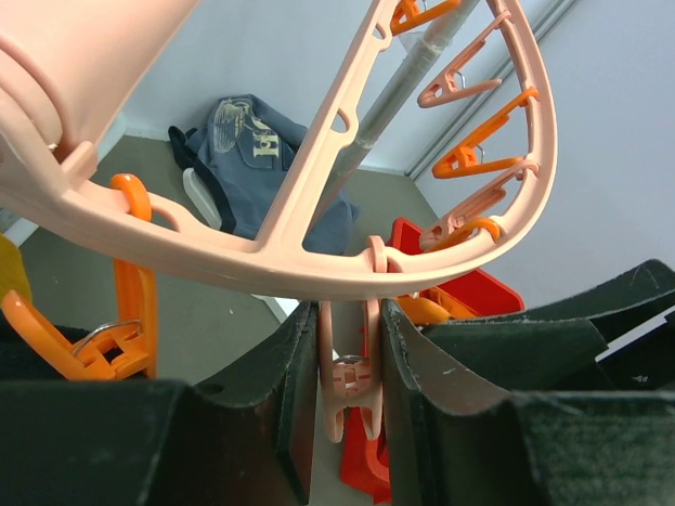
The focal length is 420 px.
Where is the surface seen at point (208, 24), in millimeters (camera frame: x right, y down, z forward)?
(-170, -301, 558)

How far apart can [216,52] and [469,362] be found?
0.580 m

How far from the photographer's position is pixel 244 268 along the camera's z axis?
3.82 inches

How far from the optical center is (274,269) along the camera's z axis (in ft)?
0.327

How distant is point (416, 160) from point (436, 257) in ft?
3.112

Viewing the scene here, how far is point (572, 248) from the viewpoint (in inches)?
31.25

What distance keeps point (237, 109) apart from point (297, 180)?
22.00 inches

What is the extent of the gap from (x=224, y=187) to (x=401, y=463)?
0.524 metres

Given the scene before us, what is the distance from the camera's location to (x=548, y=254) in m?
0.827

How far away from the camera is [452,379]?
78 millimetres

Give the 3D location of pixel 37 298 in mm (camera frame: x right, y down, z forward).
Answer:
(-286, 43, 405)

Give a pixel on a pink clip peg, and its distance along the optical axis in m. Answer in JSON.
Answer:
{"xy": [351, 384], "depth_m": 0.129}

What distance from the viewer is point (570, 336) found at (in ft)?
0.563

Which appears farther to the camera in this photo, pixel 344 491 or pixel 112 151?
pixel 112 151

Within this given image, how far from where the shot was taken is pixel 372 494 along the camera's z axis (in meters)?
0.450

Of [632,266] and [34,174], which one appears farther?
[632,266]

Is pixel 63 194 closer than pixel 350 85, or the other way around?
pixel 63 194

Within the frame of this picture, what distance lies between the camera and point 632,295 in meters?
0.175

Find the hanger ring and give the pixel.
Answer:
[319, 264]
